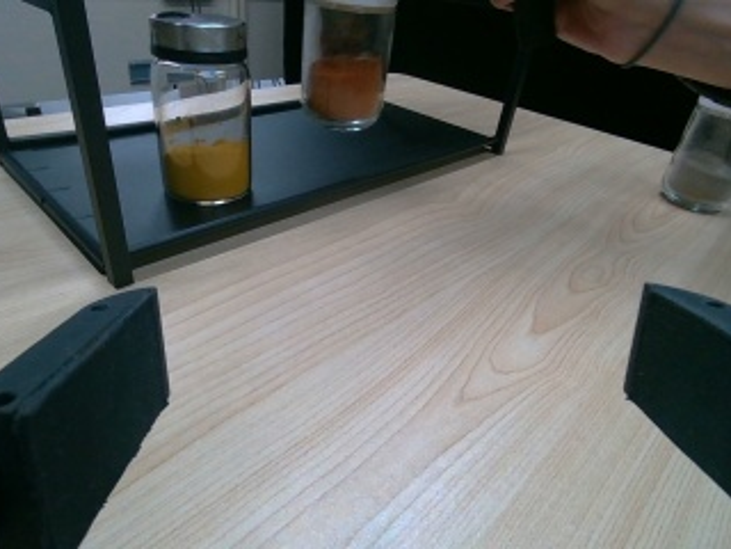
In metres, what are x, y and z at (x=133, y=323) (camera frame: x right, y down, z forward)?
(-0.038, 0.008, 0.079)

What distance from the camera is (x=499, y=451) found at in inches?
8.90

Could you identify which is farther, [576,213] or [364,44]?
[576,213]

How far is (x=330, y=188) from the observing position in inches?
15.89

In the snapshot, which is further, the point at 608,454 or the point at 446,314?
the point at 446,314

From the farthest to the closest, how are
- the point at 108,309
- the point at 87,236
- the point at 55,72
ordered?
1. the point at 55,72
2. the point at 87,236
3. the point at 108,309

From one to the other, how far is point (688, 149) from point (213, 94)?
1.409 ft

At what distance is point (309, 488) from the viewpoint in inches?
7.76

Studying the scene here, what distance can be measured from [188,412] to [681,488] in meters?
0.221

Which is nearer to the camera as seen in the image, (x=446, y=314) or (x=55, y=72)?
(x=446, y=314)

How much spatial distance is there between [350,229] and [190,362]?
7.04 inches

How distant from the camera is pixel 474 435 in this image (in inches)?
9.12

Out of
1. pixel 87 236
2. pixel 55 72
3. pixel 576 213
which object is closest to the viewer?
pixel 87 236

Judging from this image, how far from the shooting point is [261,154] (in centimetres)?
45.6

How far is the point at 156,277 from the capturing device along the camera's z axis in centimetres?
30.1

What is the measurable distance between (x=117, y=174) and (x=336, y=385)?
0.272 m

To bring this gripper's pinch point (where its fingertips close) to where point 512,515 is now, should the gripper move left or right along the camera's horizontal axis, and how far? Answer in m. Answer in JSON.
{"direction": "right", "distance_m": 0.054}

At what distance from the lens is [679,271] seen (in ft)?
1.297

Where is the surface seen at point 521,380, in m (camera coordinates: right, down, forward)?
(0.083, 0.057, 0.268)

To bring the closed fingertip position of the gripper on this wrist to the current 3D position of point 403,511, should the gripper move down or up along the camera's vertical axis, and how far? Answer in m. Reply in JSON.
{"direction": "down", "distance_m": 0.085}

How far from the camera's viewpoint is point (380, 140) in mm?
528

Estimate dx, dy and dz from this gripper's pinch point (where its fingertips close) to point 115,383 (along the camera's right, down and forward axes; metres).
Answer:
(-0.042, 0.009, -0.041)

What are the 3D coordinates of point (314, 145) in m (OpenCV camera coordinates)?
(-0.051, -0.128, 0.491)

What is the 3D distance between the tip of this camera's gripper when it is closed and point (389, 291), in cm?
20.8

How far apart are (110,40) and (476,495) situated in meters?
1.685

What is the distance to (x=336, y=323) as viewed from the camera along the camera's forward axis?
28.8 cm
